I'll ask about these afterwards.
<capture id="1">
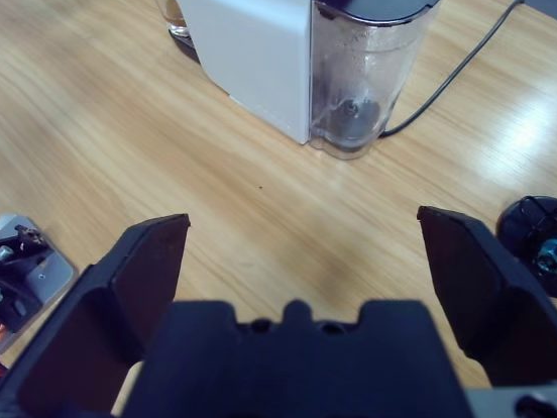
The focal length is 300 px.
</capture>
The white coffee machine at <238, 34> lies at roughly 29.9 centimetres from the camera.
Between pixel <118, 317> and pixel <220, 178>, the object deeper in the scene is pixel <220, 178>.
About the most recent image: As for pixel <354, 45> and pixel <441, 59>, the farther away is pixel <441, 59>.
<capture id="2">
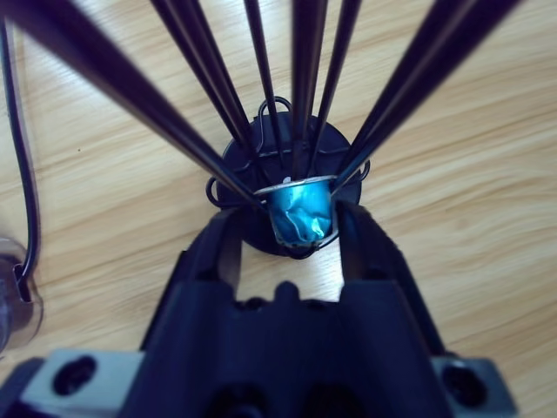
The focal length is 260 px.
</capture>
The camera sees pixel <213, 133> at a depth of 20.8 centimetres.
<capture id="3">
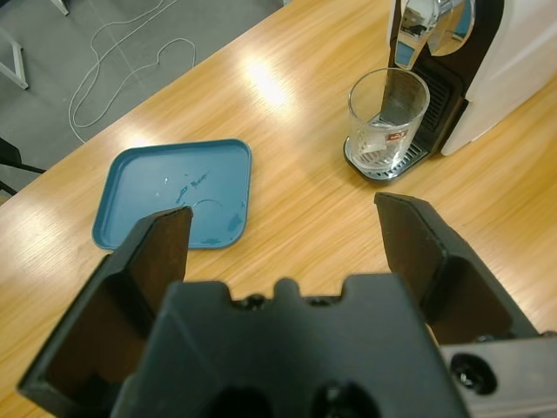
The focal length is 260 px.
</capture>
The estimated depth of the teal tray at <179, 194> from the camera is 38.5 centimetres.
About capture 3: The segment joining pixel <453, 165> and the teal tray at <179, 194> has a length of 37.3 centimetres.
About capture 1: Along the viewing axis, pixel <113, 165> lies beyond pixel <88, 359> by 30.6 centimetres.
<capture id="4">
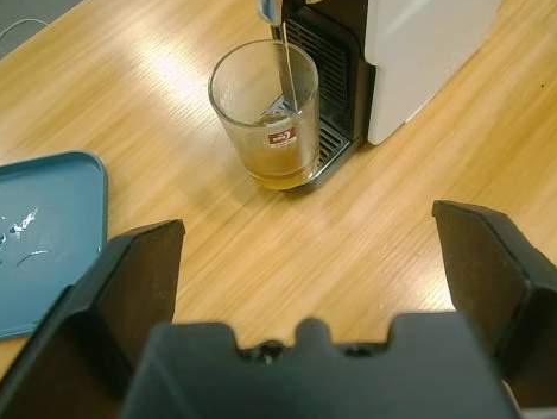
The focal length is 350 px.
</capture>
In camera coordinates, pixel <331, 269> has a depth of 28.7 centimetres.
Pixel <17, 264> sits 33.0 centimetres from the camera.
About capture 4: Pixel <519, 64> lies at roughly 35.2 centimetres from the camera.
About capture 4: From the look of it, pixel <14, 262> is 33.1 centimetres from the camera.
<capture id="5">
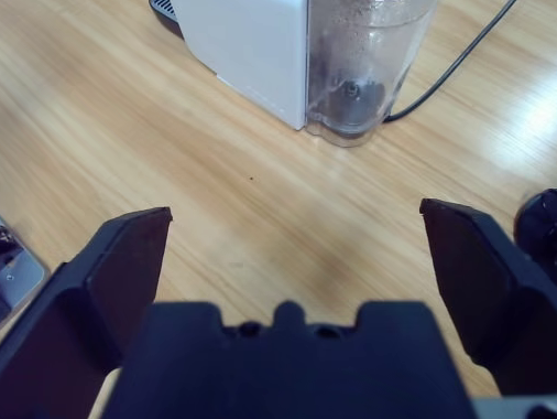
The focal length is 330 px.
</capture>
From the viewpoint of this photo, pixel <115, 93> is 39.3 centimetres away.
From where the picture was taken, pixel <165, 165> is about 35.3 centimetres away.
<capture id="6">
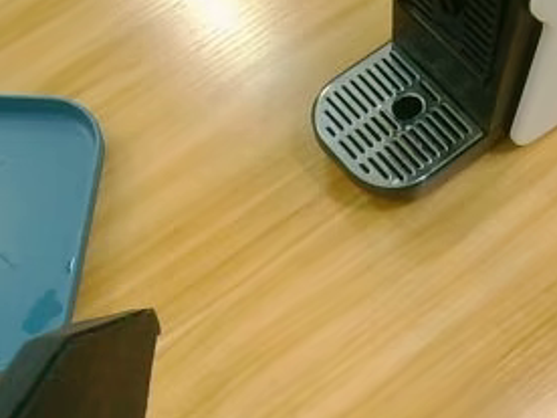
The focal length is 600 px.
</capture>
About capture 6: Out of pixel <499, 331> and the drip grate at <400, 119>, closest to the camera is pixel <499, 331>.
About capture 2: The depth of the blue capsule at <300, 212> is 11.8 centimetres.
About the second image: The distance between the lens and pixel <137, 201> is 20.6 centimetres.
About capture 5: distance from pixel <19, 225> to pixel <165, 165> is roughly 15.7 centimetres
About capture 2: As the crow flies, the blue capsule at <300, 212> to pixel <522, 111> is 21.9 centimetres.
